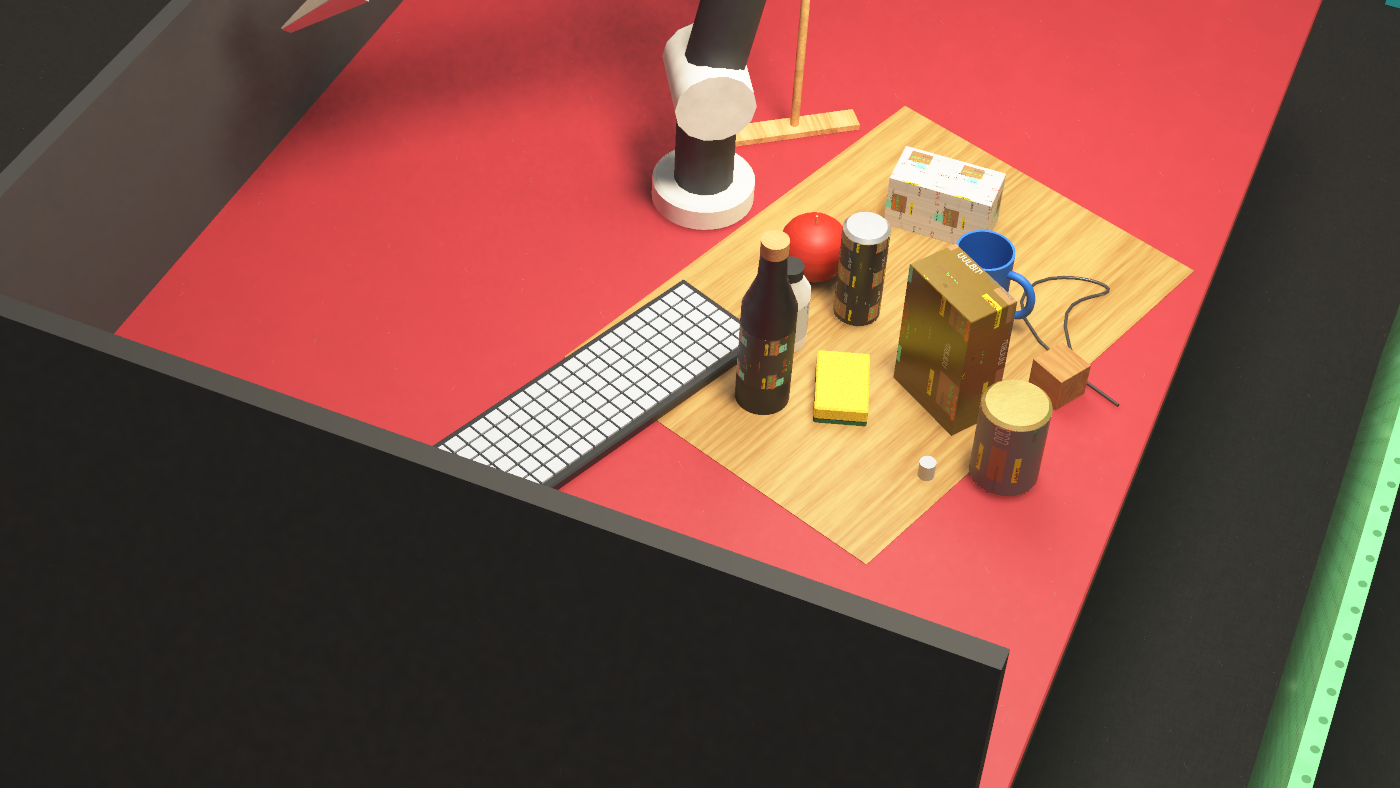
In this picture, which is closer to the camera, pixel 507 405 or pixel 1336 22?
pixel 507 405

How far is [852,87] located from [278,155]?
71.9 centimetres

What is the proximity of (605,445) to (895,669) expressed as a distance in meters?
0.861

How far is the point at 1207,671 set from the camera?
3300 mm

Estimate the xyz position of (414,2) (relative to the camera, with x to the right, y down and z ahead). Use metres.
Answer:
(-0.370, -0.508, 3.000)

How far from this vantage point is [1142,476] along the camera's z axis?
3554 mm

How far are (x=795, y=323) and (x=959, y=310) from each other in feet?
0.575

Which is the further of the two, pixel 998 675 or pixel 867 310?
pixel 867 310

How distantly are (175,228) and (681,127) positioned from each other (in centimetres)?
58.4

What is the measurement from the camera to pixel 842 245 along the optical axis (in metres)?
2.547

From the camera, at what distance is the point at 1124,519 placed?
11.458 ft

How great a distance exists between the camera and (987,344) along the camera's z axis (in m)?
2.427

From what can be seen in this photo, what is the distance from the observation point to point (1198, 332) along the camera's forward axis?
3.779 m

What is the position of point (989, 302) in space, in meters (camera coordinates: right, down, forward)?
(0.301, -0.095, 2.403)

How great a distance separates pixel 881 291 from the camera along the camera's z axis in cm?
259.2

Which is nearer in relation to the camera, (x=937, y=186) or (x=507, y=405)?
(x=507, y=405)

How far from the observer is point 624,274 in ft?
8.736
